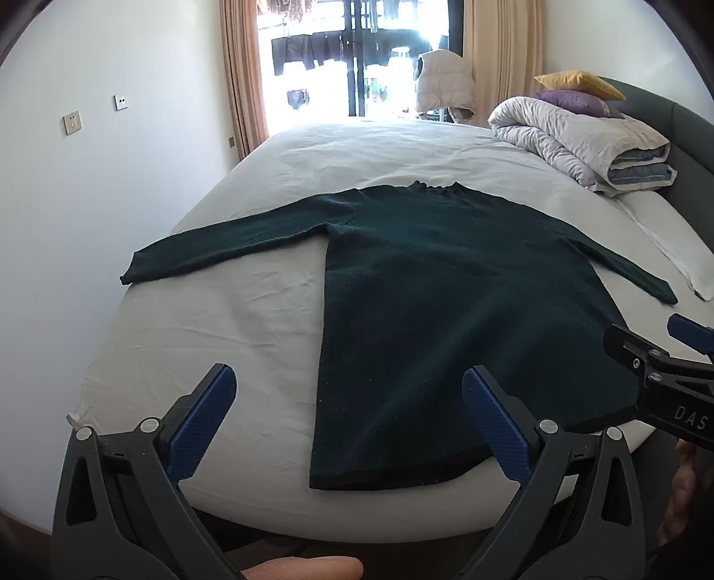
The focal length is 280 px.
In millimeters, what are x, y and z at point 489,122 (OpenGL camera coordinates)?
(821, 965, -1252)

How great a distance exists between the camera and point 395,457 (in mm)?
182

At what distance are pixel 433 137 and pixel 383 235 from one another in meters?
0.88

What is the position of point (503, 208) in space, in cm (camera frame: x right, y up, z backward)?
(32.2, 16.3, -49.6)

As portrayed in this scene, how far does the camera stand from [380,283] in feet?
1.05

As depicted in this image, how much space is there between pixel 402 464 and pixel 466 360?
119 millimetres

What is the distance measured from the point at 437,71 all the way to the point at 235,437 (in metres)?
2.40

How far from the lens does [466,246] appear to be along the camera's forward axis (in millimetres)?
388

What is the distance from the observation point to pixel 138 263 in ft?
1.18

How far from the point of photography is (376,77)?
2.59m

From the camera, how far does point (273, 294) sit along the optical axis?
1.030ft

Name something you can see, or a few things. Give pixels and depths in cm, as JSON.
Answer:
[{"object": "dark green long-sleeved sweater", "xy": [446, 304], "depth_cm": 30.0}]

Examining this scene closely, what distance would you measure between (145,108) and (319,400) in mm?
1562

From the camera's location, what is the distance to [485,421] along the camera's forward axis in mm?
84

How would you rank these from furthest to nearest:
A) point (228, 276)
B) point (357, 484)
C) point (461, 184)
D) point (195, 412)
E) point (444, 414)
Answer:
1. point (461, 184)
2. point (228, 276)
3. point (444, 414)
4. point (357, 484)
5. point (195, 412)

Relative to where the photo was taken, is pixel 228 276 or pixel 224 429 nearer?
pixel 224 429

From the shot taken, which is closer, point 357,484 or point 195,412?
point 195,412

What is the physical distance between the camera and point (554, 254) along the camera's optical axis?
384 millimetres
